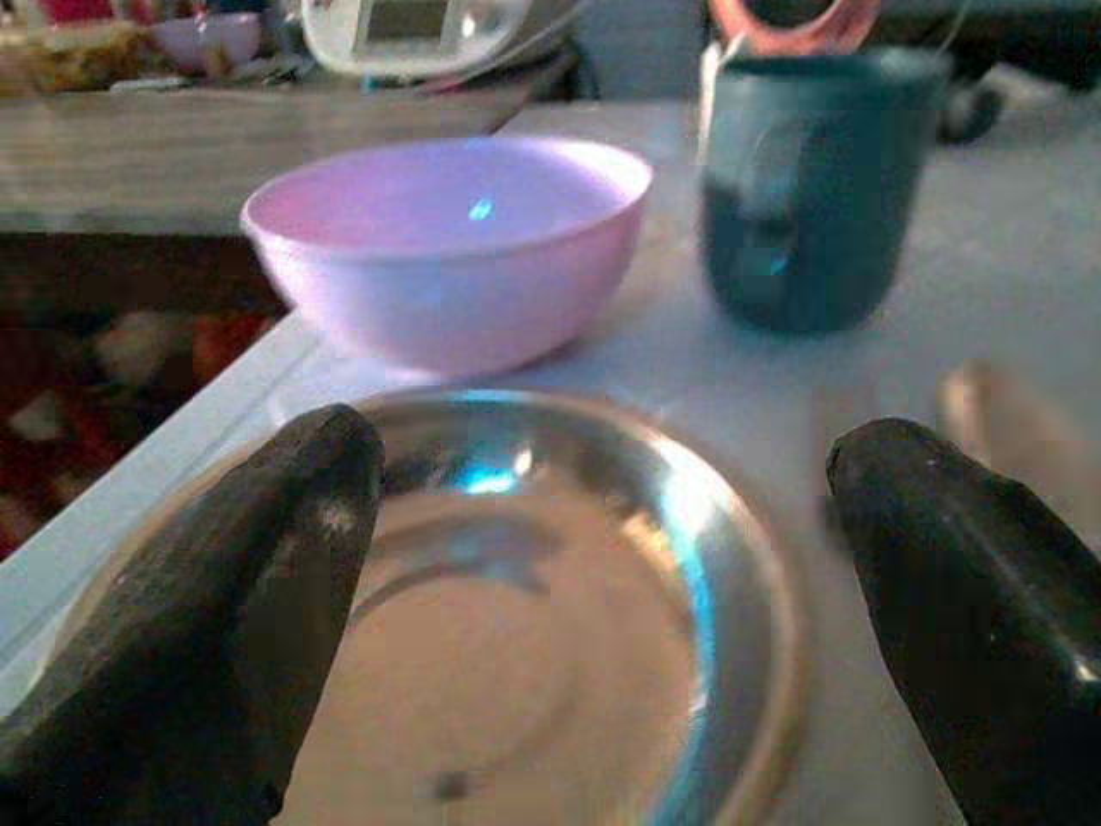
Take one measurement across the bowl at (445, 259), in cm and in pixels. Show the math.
Real size ≈ 12.5 cm
Endpoints: (269, 275), (635, 242)
Size in the image = sqrt((635 - 269)^2 + (275 - 242)^2) = 367 px
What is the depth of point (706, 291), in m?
0.305
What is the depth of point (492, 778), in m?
0.134
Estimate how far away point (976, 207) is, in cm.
37.8
